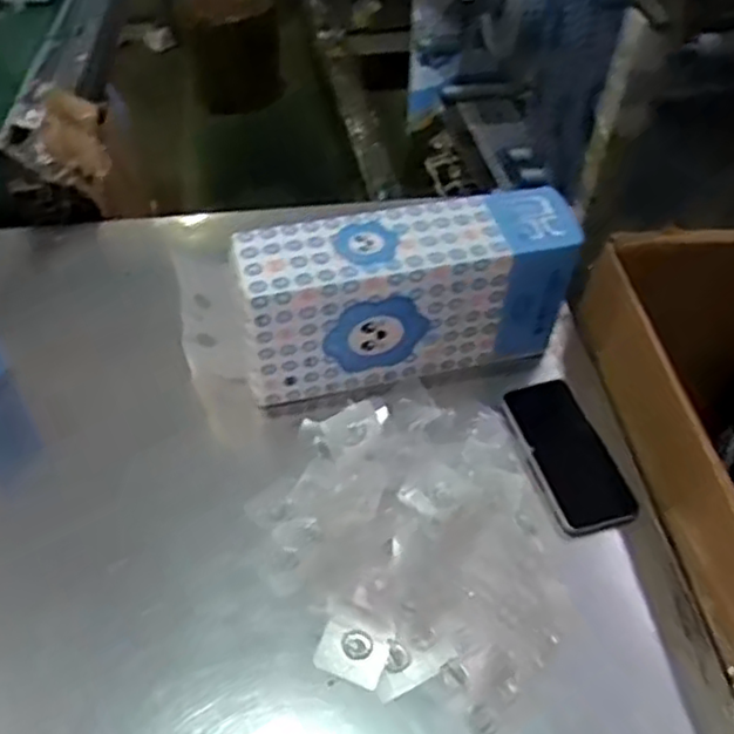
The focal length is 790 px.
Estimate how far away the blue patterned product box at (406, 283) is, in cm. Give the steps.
Edges: (244, 319), (575, 265)
Physical span across the line of sight ≈ 33.2 cm
Apparent span = sqrt((575 - 244)^2 + (319 - 265)^2) = 335 px
Distance from the camera = focal length * physical span / apparent span = 790 * 33.2 / 335 = 78.3 cm
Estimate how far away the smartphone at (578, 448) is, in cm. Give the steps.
Edges: (531, 385), (606, 529)
Physical span across the line of sight ≈ 15.5 cm
Apparent span = sqrt((606 - 531)^2 + (529 - 385)^2) = 162 px
Distance from the camera = focal length * physical span / apparent span = 790 * 15.5 / 162 = 75.6 cm
